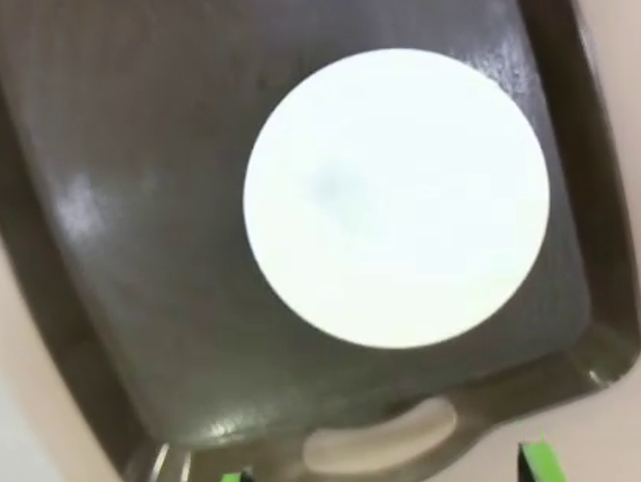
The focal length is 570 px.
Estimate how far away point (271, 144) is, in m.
0.197
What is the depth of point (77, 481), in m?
0.306
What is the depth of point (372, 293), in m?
0.215
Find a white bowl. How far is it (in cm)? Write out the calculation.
Location: (397, 194)
Endpoints: (289, 306), (502, 93)
Size in pixels = √((502 - 289)² + (306 - 93)²) = 301 px
Real size ≈ 11.0 cm
Depth = focal length · real size / size in pixels = 570 · 11.0 / 301 = 20.8 cm
